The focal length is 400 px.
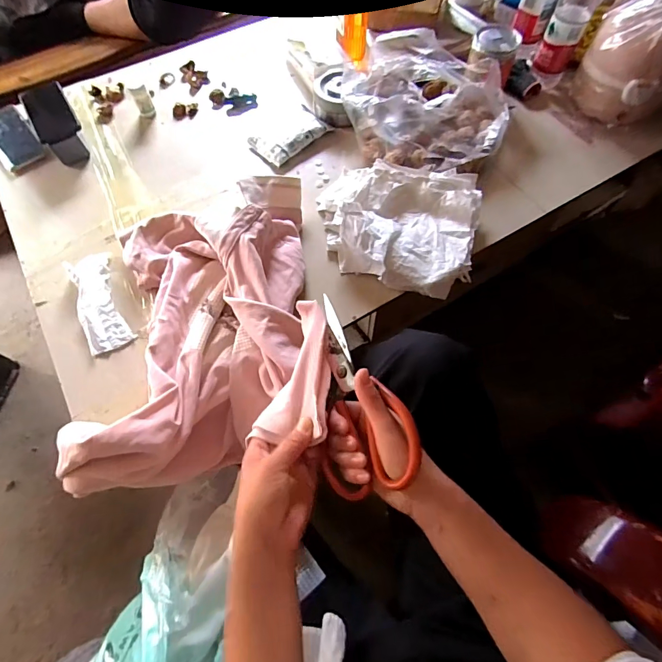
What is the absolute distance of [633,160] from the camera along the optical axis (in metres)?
0.710

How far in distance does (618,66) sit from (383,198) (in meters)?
0.457

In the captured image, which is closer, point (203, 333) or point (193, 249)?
point (203, 333)

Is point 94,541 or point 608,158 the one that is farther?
point 94,541

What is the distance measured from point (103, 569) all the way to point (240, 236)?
77.9 centimetres

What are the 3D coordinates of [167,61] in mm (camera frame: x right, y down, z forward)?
(-339, -560, 835)

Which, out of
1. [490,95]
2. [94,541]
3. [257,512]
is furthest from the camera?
[94,541]

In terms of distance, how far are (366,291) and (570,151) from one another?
18.33 inches

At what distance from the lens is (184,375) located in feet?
1.761

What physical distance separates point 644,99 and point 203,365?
0.842 metres

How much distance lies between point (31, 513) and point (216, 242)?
815 mm

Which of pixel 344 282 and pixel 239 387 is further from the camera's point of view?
pixel 344 282

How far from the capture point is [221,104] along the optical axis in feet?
2.560

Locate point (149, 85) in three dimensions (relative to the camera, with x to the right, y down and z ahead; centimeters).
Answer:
(-36.5, -49.5, 80.8)

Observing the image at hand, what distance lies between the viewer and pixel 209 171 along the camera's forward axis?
72.6 cm

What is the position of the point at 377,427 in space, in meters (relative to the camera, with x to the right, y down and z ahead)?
(0.042, 0.086, 0.360)

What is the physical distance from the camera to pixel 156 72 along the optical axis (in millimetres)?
824

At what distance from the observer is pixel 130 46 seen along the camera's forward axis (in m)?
1.043

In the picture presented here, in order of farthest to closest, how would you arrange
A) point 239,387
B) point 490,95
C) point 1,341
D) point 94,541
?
point 1,341, point 94,541, point 490,95, point 239,387

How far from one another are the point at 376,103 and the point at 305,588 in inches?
28.15

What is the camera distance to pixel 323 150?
0.735m

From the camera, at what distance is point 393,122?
0.710m

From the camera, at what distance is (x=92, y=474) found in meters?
0.499
